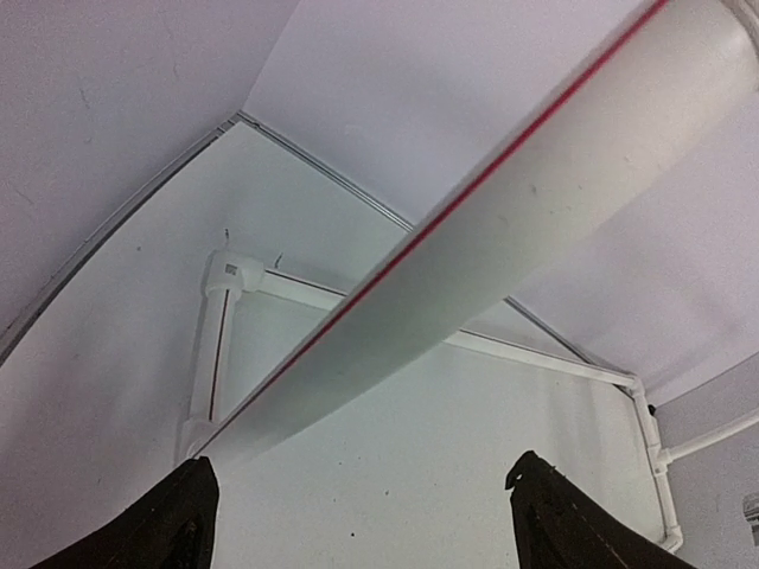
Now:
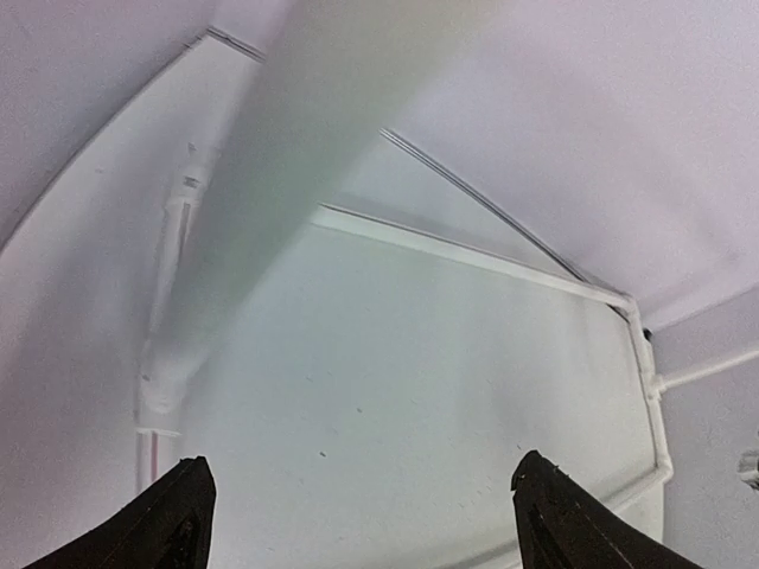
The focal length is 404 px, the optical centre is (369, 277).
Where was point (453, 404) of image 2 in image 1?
[472, 486]
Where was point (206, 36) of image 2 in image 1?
[237, 120]
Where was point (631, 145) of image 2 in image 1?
[635, 231]
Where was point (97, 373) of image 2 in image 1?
[134, 449]
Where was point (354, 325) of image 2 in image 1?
[380, 412]
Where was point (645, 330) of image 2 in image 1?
[650, 406]
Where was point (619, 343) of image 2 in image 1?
[625, 420]
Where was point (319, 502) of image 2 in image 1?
out of view
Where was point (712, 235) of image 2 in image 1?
[712, 309]
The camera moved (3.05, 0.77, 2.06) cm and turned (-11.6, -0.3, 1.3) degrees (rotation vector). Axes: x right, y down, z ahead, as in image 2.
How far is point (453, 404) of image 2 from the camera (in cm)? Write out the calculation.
In image 1: (472, 486)
Lens distortion: too large to triangulate
Depth ≈ 41.5 cm
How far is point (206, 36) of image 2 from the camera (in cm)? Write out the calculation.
In image 1: (237, 120)
Lens distortion: too large to triangulate
Depth ≈ 46.7 cm
